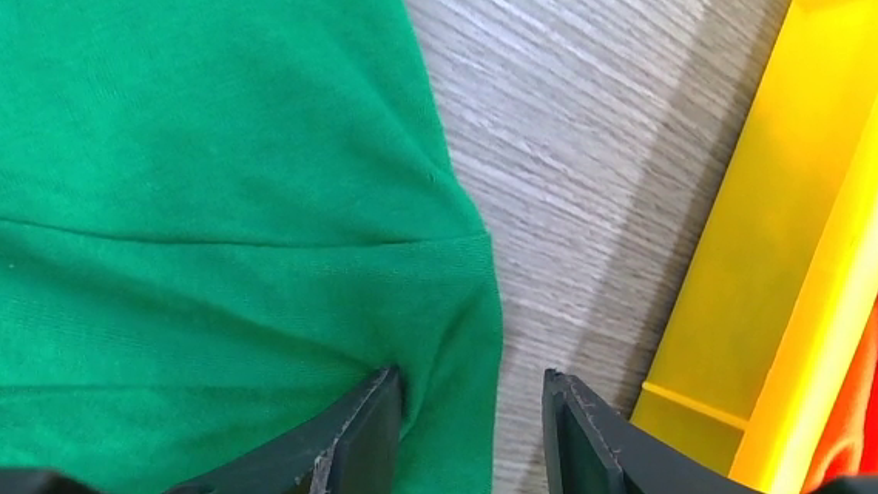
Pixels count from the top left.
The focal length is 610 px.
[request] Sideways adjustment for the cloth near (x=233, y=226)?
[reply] left by 5.1 cm
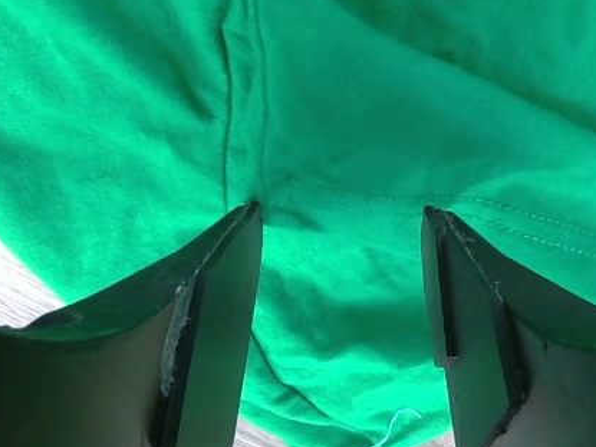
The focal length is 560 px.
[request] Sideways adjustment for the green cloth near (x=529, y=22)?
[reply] right by 4.5 cm
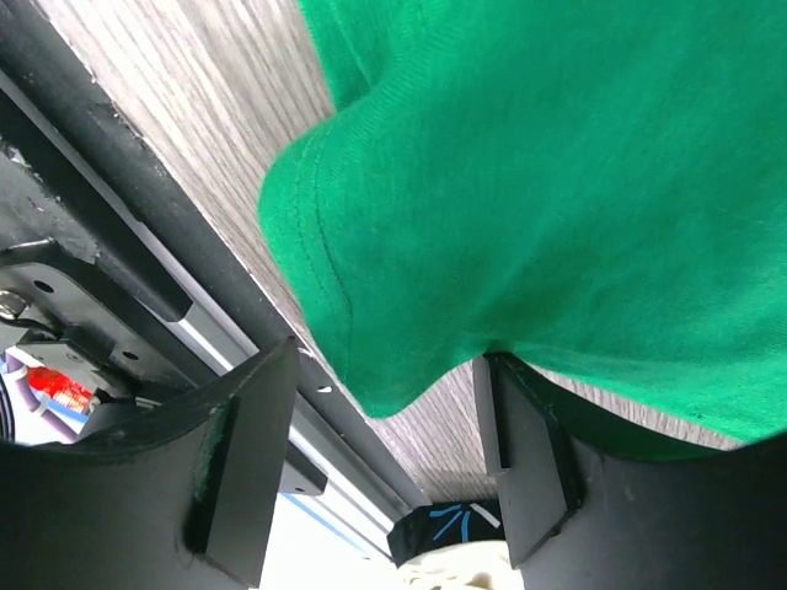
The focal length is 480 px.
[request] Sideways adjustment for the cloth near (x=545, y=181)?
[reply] right by 3.2 cm
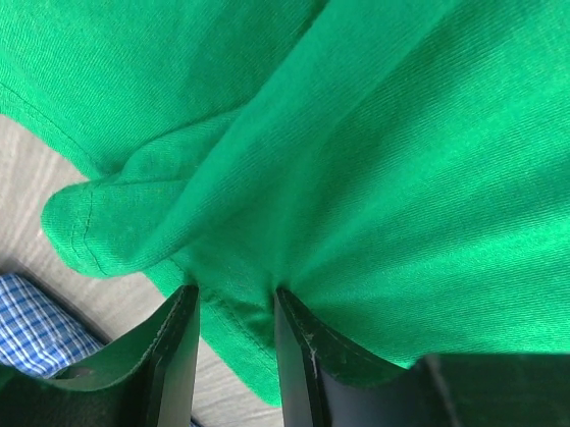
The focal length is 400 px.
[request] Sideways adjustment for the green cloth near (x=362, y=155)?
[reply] right by 3.6 cm
